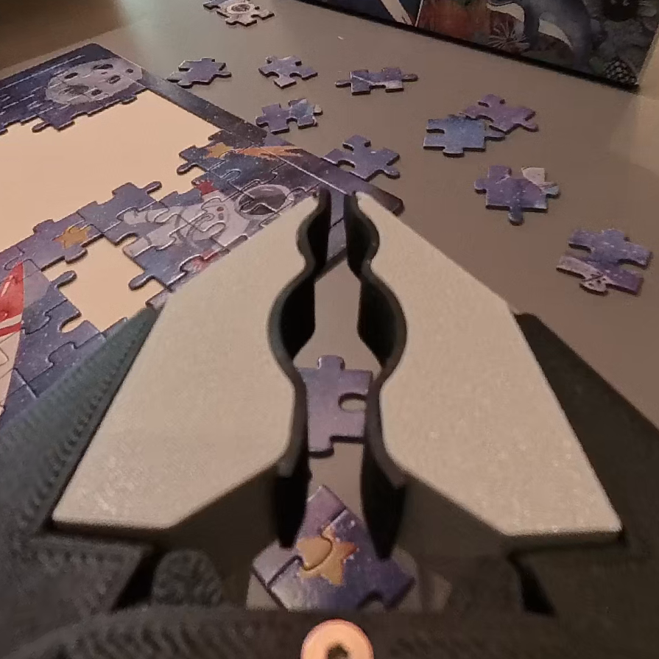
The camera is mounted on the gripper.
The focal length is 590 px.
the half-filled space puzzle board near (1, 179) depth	319 mm.
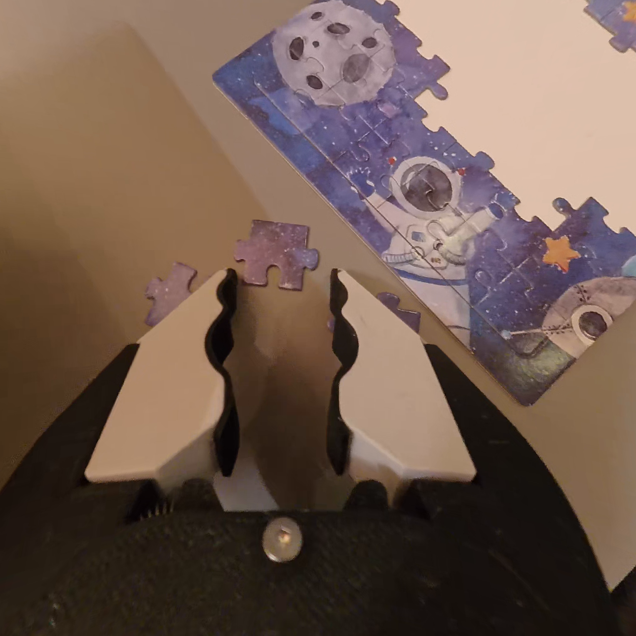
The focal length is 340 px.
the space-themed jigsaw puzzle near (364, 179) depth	162 mm.
